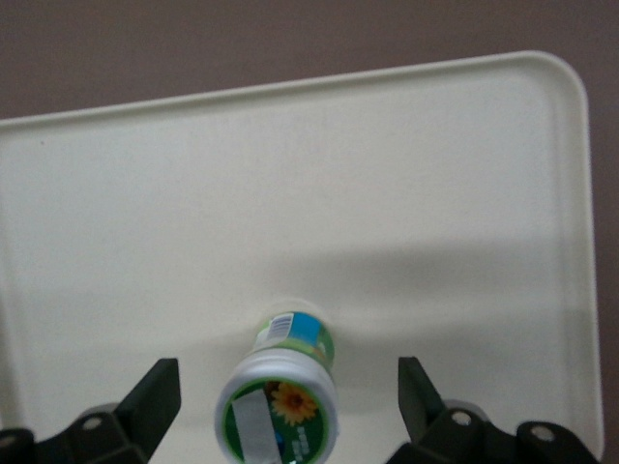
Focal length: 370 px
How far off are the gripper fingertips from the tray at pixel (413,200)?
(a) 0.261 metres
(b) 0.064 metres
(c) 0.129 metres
(c)
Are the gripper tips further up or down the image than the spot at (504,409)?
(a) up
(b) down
(a)
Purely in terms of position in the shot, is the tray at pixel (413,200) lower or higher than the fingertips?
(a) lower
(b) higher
(b)
